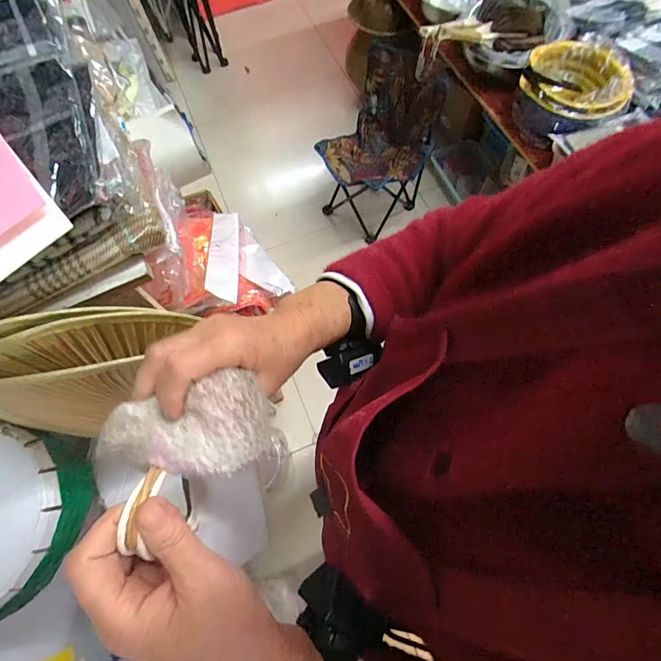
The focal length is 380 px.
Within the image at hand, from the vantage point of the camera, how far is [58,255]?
418 mm

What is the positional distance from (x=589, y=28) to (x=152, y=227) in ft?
4.714

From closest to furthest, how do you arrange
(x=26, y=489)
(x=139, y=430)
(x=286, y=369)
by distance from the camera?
(x=139, y=430) → (x=286, y=369) → (x=26, y=489)

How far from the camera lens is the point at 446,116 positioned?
1383 mm

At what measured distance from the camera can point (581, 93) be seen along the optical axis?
3.684 ft

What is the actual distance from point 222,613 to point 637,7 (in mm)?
1803

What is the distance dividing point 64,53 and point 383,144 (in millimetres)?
1145

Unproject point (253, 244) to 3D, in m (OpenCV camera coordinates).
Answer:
(-0.157, -0.174, 0.779)

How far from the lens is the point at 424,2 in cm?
136.5

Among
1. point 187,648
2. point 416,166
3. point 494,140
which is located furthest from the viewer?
point 494,140

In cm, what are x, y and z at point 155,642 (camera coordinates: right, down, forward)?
(-8.6, 15.4, 18.9)

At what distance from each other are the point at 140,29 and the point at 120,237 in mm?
1962

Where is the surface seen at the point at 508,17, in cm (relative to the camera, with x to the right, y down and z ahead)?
(54.6, -96.1, 117.8)

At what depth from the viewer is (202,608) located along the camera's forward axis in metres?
0.200

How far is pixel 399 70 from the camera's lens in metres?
1.244

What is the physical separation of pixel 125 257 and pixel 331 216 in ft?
4.288

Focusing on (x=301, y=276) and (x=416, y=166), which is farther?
(x=301, y=276)

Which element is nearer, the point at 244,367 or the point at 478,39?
the point at 244,367

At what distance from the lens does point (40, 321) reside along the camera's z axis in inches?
14.66

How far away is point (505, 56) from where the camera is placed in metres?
1.165

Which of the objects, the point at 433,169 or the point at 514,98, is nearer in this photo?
the point at 514,98

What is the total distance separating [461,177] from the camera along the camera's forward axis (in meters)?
1.693

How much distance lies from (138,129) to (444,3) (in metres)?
1.157
